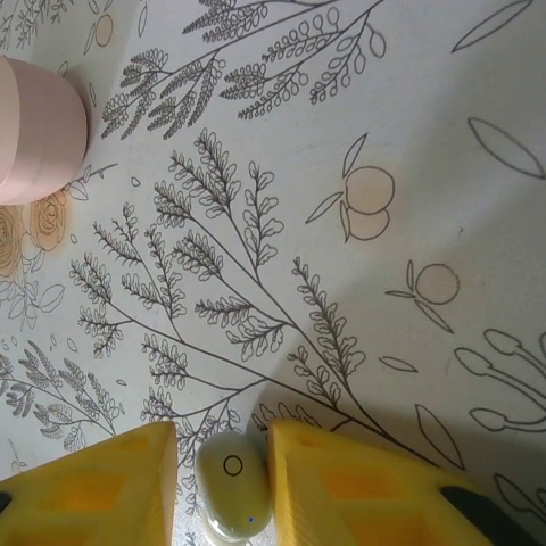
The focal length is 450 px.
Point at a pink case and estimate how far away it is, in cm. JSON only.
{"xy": [17, 145], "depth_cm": 12.2}
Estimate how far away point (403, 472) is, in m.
0.07
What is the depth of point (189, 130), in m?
0.11
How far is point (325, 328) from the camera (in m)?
0.09
